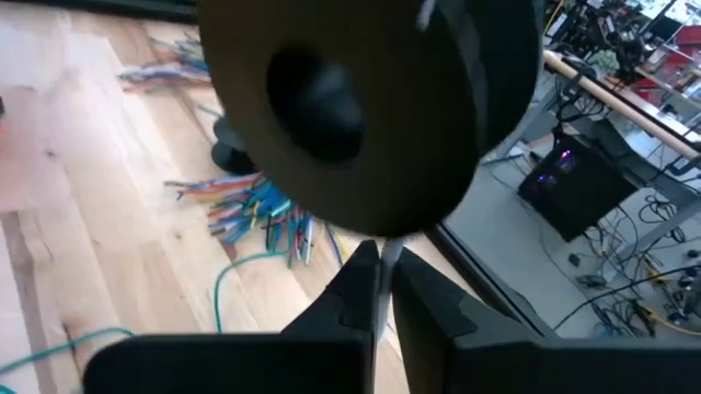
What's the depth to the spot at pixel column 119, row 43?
Approx. 447 millimetres
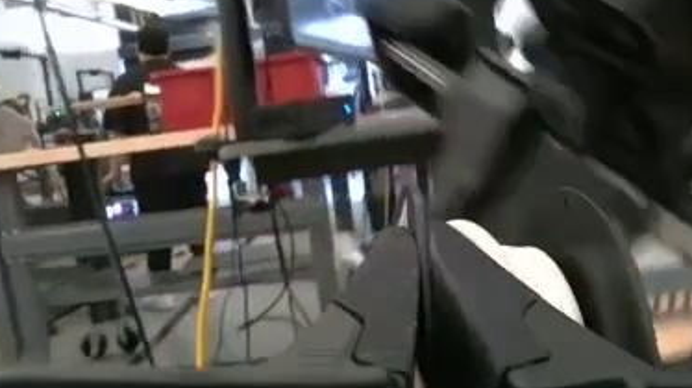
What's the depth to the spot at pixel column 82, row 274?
Approx. 2389 millimetres
